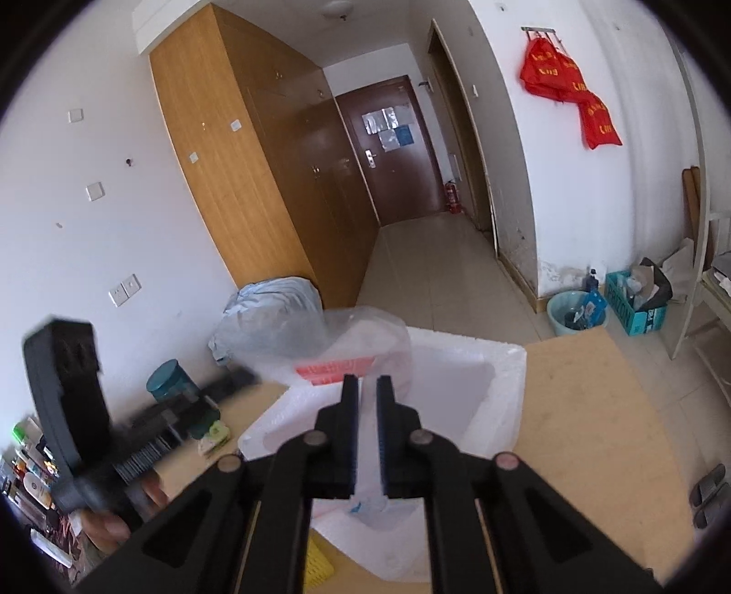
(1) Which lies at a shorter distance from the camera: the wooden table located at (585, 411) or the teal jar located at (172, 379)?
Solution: That's the wooden table.
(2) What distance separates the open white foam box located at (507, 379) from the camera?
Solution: Approximately 16.7 centimeters.
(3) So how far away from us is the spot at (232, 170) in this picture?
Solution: Close to 131.7 centimeters.
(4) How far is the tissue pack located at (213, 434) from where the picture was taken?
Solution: The tissue pack located at (213, 434) sits about 41.4 centimeters away.
